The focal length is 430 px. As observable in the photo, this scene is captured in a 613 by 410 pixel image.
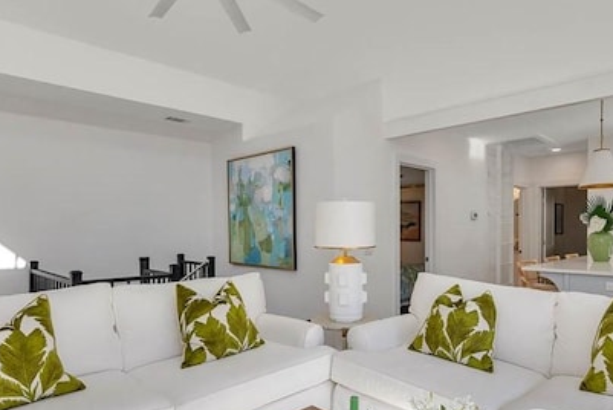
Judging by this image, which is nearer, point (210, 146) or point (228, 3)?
point (228, 3)

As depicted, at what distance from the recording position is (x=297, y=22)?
3679mm

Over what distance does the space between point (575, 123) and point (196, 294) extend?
173 inches

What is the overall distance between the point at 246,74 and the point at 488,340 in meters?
3.65

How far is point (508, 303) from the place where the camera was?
227 cm

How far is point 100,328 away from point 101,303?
0.13 metres

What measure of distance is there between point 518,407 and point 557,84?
234 cm

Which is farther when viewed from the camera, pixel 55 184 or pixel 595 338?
pixel 55 184

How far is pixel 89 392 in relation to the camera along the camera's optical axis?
1.99 meters

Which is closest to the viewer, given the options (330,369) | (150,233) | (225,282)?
(330,369)

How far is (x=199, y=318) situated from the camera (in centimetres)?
247

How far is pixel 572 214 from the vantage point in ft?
28.0

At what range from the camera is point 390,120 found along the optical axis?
4.08 metres

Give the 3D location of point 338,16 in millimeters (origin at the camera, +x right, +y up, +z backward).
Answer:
(285, 1508, -3579)

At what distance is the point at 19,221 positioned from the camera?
443 cm

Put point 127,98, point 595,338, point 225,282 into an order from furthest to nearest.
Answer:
point 127,98 > point 225,282 > point 595,338

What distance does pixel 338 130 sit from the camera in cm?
404

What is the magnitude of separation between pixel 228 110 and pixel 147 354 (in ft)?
10.2

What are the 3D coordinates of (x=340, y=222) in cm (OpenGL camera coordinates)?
(25, -13, -296)

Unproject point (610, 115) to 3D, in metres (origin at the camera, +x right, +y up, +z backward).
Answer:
(3.23, 0.94, -4.27)

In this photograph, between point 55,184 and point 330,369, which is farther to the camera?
point 55,184

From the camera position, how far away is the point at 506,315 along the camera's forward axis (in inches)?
88.2

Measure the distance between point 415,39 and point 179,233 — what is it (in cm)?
355
